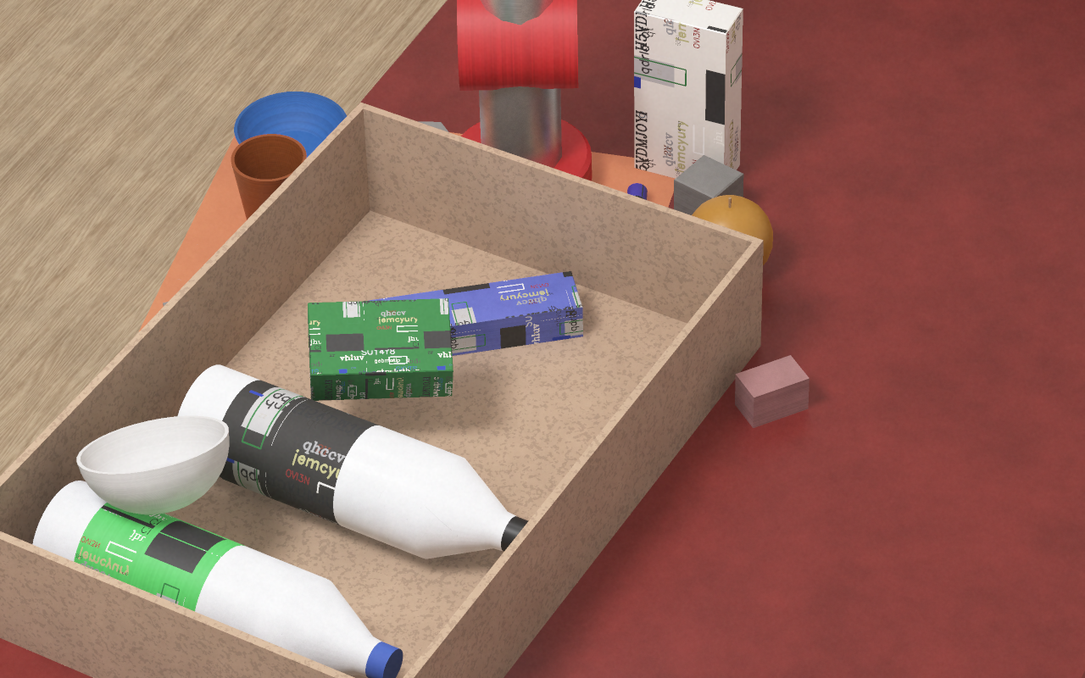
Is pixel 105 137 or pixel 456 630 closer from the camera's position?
pixel 456 630

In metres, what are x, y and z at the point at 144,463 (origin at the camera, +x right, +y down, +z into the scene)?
(-0.321, 0.100, 2.961)

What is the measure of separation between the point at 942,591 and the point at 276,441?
55.2 cm

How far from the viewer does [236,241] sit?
3116mm

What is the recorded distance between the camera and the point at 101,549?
2899 mm

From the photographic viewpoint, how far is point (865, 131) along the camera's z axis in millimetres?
3402

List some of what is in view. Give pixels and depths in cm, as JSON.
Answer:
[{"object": "bottle", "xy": [350, 469], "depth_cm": 296.1}]

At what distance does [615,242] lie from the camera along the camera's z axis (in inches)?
125.48

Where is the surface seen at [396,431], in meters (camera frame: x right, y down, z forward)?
(-0.124, 0.078, 3.107)

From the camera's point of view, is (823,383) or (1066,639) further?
(823,383)

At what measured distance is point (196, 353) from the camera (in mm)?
3118

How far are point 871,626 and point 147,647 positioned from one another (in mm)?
575

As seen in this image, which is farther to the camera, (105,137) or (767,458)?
(105,137)

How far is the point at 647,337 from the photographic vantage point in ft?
10.465

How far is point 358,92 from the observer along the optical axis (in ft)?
15.246

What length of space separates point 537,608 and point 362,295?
439 mm

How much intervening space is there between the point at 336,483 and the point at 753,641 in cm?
35.9

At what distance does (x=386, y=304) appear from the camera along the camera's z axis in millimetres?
3053
